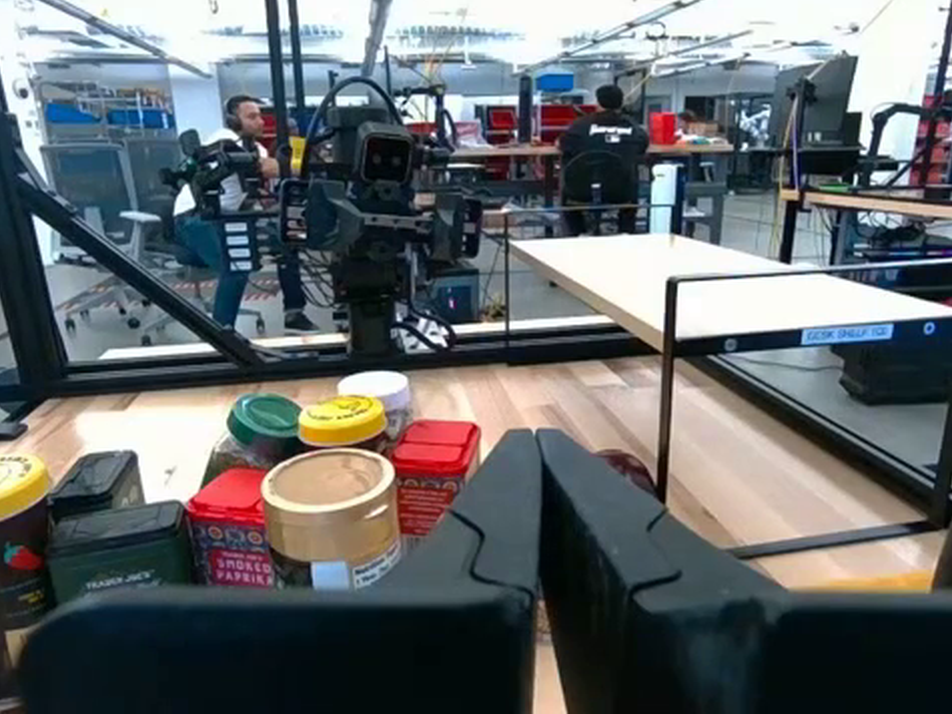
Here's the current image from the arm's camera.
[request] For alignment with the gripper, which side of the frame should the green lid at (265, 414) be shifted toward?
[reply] right
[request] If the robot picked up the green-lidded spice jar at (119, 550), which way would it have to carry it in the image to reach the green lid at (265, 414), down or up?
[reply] up
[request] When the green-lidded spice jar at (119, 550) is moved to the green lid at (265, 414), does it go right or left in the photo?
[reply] right
